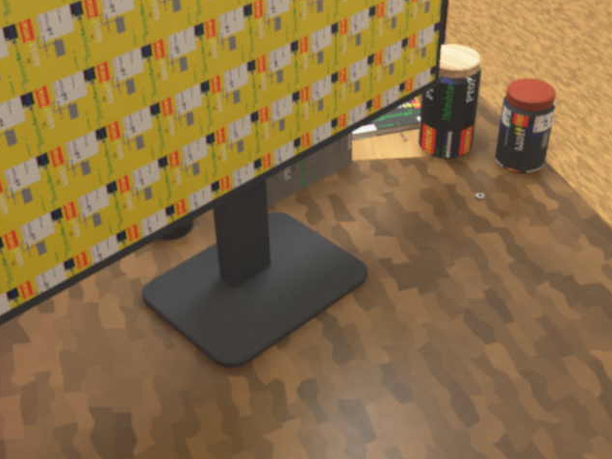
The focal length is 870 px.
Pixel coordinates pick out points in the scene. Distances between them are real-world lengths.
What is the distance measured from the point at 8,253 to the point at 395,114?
68.2cm

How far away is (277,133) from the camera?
2.941 feet

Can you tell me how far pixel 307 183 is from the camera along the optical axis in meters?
1.142

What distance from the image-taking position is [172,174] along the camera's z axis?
81.8 cm

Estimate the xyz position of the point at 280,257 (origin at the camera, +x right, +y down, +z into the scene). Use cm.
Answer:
(-3.0, 3.3, 102.1)

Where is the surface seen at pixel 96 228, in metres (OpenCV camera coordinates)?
(-0.187, -0.001, 0.782)

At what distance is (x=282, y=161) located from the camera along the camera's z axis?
922 mm

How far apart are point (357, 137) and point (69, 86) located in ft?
1.957

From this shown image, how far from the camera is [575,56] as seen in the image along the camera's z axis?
9.177 ft

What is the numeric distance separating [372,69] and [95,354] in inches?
16.83

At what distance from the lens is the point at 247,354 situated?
35.46 inches

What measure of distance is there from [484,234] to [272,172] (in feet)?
0.977

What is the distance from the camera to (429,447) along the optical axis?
816mm

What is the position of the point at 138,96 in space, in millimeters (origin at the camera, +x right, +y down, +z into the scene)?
(-143, -113, 748)

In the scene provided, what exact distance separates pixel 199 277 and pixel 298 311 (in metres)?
0.127

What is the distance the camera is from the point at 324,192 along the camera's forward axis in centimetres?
113.5

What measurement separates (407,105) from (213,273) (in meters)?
0.445

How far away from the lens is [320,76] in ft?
2.966
